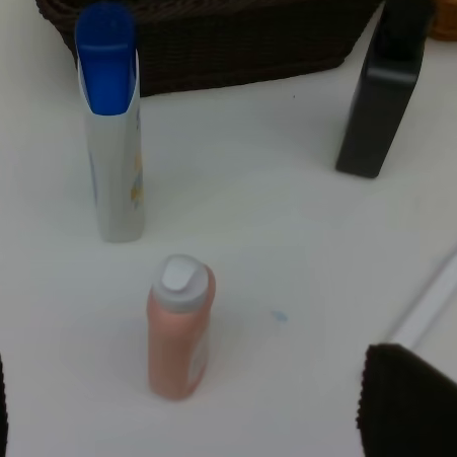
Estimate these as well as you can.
Input: Could you tell me whether the blue-capped bottle near [111, 123] would fit into a gap 5.9 cm wide? Write 1 for yes and 0 for no.
Output: 1
Input: Which is farther out, the black bottle near [382, 93] or the pink bottle near [180, 327]?
Output: Probably the black bottle.
